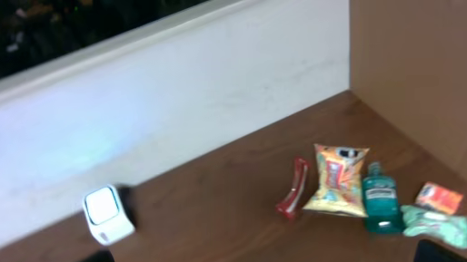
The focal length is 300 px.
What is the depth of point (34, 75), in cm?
58.3
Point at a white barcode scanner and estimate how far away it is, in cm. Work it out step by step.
Pixel: (111, 227)
Edges: (95, 191), (117, 240)
Size in the image = √((117 − 95)² + (240 − 191)²) = 54 px
Real size ≈ 13.5 cm
Depth = focal length × real size / size in the image = 300 × 13.5 / 54 = 75.0 cm
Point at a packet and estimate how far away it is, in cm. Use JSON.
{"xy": [337, 198], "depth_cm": 65.0}
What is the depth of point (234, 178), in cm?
80.4
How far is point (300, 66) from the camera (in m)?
0.82
